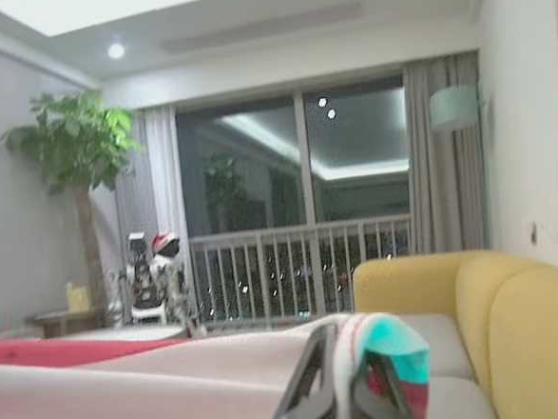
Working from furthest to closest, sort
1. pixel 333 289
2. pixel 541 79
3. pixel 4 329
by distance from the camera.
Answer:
pixel 333 289
pixel 4 329
pixel 541 79

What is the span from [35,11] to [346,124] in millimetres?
2007

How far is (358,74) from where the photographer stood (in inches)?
129.75

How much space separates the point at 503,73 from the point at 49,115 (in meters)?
2.571

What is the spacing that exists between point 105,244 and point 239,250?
2.970ft

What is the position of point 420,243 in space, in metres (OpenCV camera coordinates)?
(0.934, 0.221, 3.015)

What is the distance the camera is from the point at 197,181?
378.0 centimetres

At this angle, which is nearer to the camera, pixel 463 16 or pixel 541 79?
pixel 541 79

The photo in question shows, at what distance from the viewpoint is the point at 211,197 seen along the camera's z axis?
3.739 meters

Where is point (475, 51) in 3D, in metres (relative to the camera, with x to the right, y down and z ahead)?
(1.273, -1.017, 3.019)

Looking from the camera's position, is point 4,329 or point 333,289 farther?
point 333,289

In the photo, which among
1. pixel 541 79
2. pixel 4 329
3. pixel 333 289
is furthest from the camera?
pixel 333 289

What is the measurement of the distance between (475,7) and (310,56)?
1.110 metres

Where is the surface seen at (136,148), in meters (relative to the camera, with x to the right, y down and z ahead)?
(-0.942, -0.401, 3.361)

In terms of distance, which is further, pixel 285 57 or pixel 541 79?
pixel 285 57

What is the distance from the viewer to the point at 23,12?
2994mm

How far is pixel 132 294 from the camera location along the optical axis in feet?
8.647

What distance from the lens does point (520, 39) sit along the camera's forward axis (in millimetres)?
1912

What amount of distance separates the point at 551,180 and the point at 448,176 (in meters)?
1.419

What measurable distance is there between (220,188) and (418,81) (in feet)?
5.387

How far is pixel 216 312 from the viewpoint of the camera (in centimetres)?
360.6

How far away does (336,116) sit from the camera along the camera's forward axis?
345.5 cm

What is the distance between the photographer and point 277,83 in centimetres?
341.4
